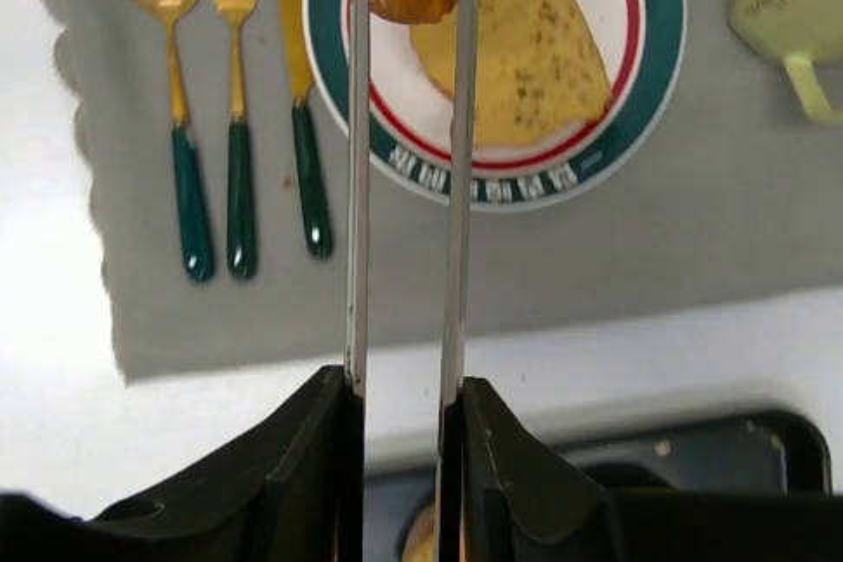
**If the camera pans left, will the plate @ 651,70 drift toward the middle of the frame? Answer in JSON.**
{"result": "no"}

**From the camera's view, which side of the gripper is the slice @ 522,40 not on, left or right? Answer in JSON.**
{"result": "left"}

